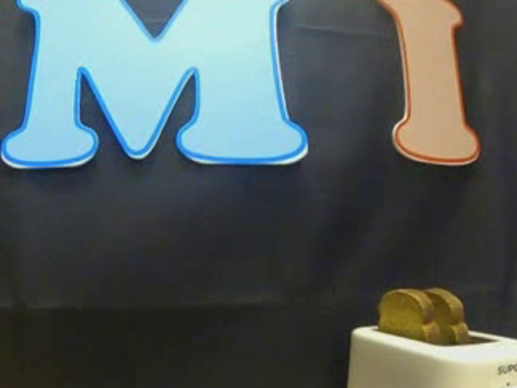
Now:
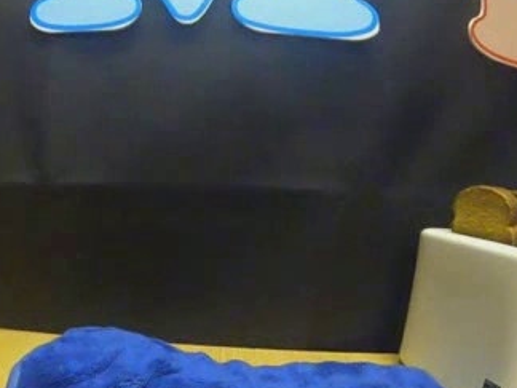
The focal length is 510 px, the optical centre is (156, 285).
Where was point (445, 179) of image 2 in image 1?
[375, 279]
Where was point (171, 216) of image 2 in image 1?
[131, 329]
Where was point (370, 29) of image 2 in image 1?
[300, 151]
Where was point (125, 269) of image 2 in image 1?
[94, 376]
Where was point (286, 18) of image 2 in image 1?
[225, 148]
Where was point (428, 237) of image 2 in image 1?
[357, 336]
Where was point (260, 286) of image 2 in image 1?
[213, 386]
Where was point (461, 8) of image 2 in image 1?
[386, 114]
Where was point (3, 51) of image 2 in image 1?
out of view
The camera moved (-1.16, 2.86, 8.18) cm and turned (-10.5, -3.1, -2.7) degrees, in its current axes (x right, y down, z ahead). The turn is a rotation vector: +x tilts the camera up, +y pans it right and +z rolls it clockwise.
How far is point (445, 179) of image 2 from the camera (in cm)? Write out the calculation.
Same point in image 1: (375, 279)
Lens distortion: too large to triangulate
Estimated depth ≈ 49.2 cm
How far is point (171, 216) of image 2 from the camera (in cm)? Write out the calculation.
Same point in image 1: (131, 329)
Lens distortion: too large to triangulate
Estimated depth ≈ 51.1 cm
